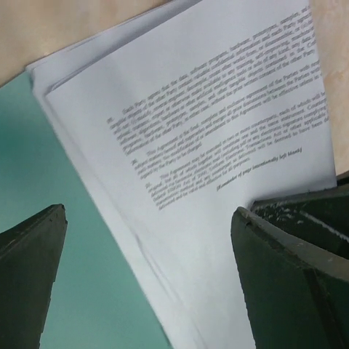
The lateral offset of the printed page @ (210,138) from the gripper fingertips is 48mm right.
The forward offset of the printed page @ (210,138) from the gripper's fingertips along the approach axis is 91mm.
